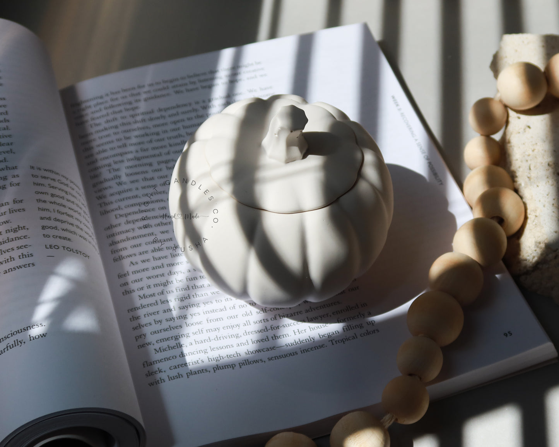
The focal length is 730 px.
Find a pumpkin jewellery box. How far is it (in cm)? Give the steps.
Pixel: (281, 200)
Edges: (170, 192), (392, 209)
Size in the image = sqrt((392 - 170)^2 + (209 - 192)^2) = 223 px
Physical size: about 9.4 cm
Distance = focal length * physical size / size in the image = 730 * 9.4 / 223 = 30.8 cm
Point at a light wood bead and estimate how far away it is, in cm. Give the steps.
Pixel: (481, 241)
Edges: (455, 232), (506, 249)
Size in the image = sqrt((506 - 455)^2 + (249 - 232)^2) = 54 px
Physical size: about 2.5 cm
Distance = focal length * physical size / size in the image = 730 * 2.5 / 54 = 33.8 cm
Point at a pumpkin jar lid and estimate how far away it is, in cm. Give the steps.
Pixel: (282, 154)
Edges: (205, 144), (360, 165)
Size in the image = sqrt((360 - 205)^2 + (165 - 144)^2) = 156 px
Physical size: about 6.6 cm
Distance = focal length * physical size / size in the image = 730 * 6.6 / 156 = 30.9 cm
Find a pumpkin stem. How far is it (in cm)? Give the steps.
Pixel: (286, 135)
Edges: (281, 161), (293, 105)
Size in the image = sqrt((293 - 281)^2 + (161 - 105)^2) = 57 px
Physical size: about 2.3 cm
Distance = focal length * physical size / size in the image = 730 * 2.3 / 57 = 29.5 cm
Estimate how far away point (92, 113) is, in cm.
41.8
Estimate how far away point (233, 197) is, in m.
0.31
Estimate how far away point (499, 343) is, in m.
0.33
